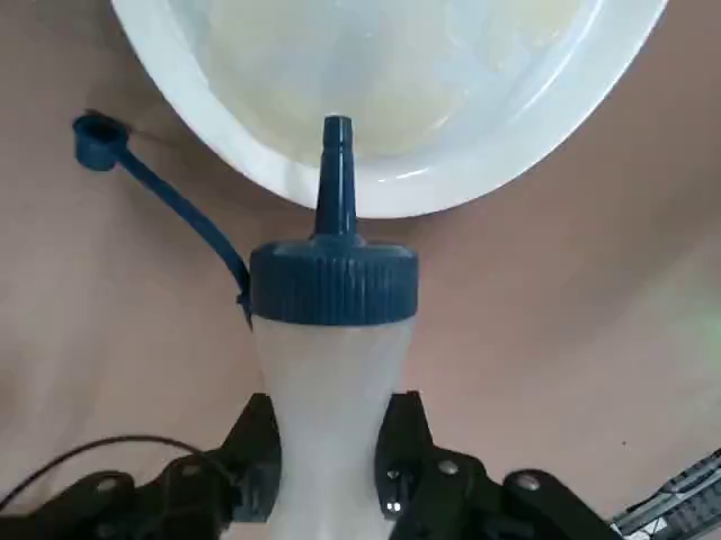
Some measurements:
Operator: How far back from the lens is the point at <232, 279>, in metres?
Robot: 0.206 m from the camera.
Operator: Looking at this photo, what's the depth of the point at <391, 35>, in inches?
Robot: Depth: 6.0 in.
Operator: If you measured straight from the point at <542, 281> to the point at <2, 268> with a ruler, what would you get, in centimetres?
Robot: Just about 27.4 cm.
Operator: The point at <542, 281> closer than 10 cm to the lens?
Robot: No.
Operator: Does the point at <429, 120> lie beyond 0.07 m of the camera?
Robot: Yes.
